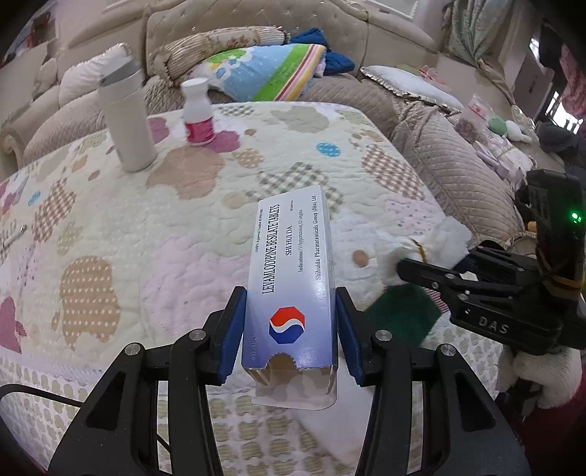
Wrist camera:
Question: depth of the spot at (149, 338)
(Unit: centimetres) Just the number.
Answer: 16.6

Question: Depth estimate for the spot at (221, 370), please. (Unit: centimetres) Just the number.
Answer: 6.7

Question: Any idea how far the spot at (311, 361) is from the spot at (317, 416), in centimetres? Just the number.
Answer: 11.6

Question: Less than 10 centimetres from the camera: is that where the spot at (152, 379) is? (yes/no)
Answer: yes

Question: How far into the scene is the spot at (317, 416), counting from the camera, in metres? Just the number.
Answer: 0.148

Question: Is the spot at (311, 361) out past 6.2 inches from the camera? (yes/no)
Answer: no

